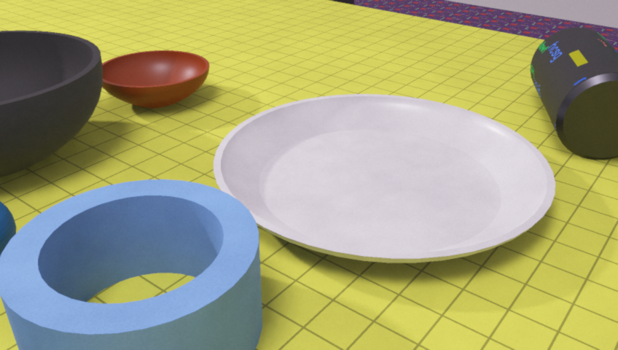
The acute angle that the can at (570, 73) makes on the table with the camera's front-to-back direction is 10 degrees.
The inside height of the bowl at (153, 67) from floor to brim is 2.8 cm.
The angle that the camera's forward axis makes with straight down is 60 degrees.
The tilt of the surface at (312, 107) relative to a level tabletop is 48 degrees.
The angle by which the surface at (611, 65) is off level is 2 degrees.
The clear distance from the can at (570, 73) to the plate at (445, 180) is 2.9 cm.
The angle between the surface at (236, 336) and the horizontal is 90 degrees.
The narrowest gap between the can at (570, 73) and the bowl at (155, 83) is 27.3 cm.
